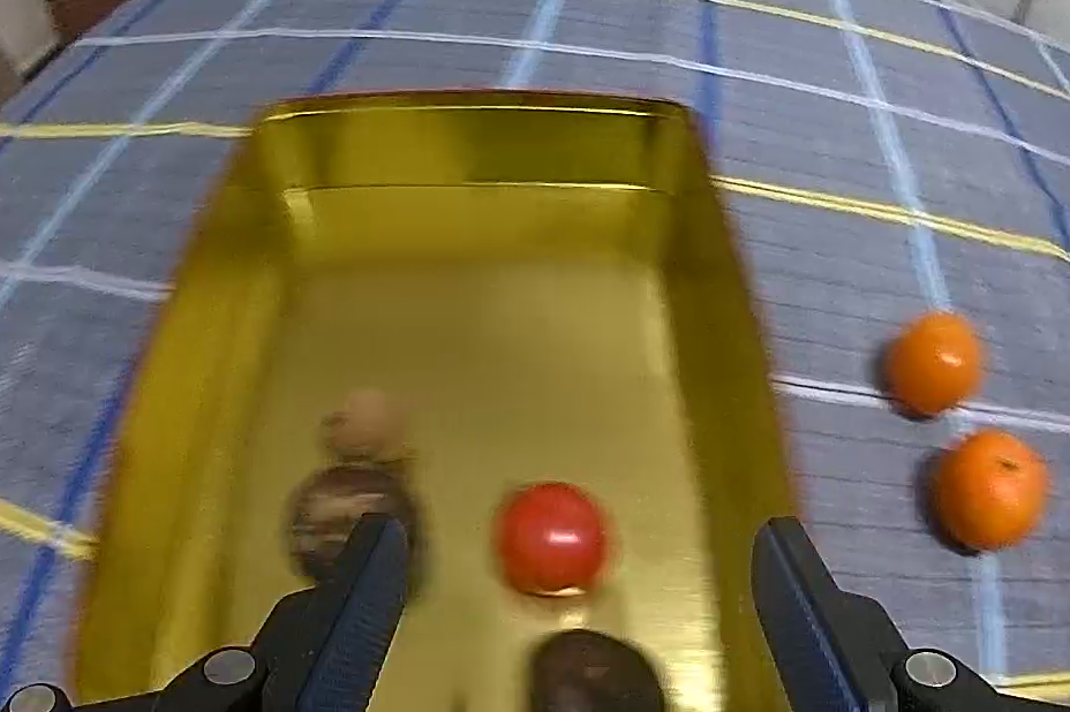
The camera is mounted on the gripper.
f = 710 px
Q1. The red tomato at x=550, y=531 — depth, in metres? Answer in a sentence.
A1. Seen from the camera, the red tomato at x=550, y=531 lies at a depth of 0.178 m.

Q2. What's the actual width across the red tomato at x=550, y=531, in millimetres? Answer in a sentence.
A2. The red tomato at x=550, y=531 is approximately 29 mm in width.

